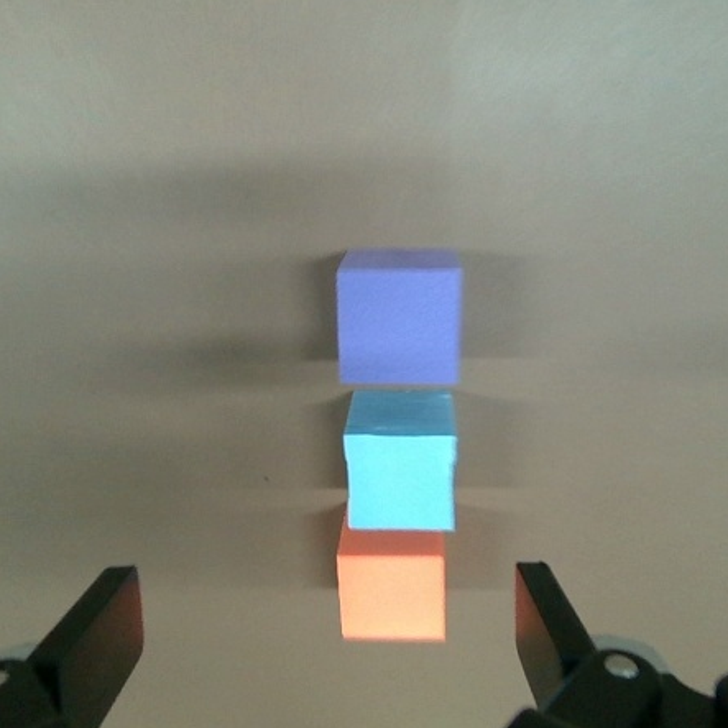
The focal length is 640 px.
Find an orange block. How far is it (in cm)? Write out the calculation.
Pixel: (391, 595)
Opposite edges: (337, 580), (446, 580)
Size in the image = 446 - 337 = 109 px
Physical size ≈ 6.2 cm
Distance = focal length × physical size / size in the image = 640 × 6.2 / 109 = 36.4 cm
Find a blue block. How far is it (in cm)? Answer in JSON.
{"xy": [401, 460], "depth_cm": 33.9}
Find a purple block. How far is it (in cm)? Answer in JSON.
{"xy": [401, 316], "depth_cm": 31.1}
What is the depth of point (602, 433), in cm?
38.7
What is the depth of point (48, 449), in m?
0.42
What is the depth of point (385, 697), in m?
0.47
